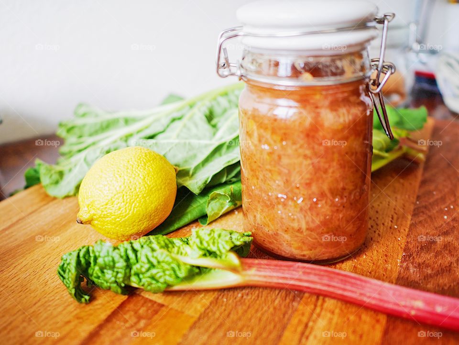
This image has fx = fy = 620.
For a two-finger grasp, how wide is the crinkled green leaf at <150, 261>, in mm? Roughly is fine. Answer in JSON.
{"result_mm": 35}
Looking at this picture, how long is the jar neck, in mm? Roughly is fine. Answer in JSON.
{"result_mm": 77}
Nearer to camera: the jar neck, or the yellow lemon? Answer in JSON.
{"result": "jar neck"}
